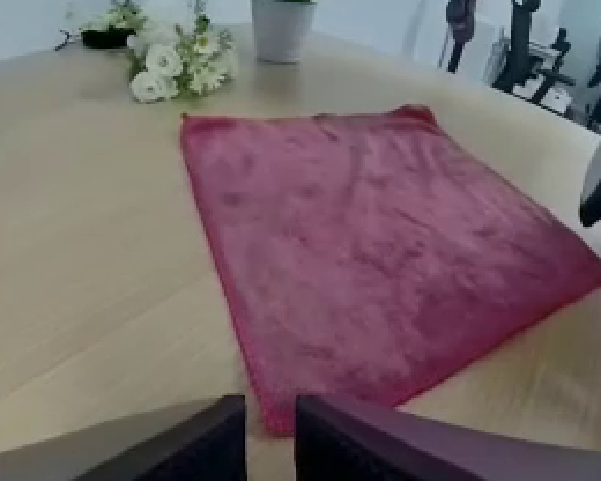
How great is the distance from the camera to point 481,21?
5.368 feet

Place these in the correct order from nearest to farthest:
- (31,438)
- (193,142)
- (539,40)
(31,438)
(193,142)
(539,40)

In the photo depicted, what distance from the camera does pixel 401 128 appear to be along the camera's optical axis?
361mm

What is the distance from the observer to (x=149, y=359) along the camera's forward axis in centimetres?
13.6

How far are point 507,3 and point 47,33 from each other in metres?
2.482

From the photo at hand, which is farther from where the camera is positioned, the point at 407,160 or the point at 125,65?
the point at 125,65

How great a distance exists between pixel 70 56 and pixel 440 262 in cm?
64.5

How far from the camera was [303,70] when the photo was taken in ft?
1.654

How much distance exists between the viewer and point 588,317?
0.627ft

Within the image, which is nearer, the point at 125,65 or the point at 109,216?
the point at 109,216

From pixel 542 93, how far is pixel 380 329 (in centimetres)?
239.7

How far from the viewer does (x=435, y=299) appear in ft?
0.610

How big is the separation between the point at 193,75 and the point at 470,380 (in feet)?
1.215

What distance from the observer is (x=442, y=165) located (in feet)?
1.019

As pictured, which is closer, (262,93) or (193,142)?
(193,142)

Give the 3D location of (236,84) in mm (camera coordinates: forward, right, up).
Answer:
(417, -79, 201)

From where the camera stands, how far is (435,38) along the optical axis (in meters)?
1.735

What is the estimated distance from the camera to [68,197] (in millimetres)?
208

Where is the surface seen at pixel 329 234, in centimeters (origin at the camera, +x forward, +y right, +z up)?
(21.4, 1.8, 0.3)

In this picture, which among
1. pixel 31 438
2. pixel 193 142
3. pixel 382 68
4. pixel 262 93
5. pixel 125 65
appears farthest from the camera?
pixel 382 68

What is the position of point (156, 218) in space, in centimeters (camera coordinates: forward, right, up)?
(20.5, -9.0, 1.3)

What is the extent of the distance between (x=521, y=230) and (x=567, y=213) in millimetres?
89

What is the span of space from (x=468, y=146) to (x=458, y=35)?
149.7 cm
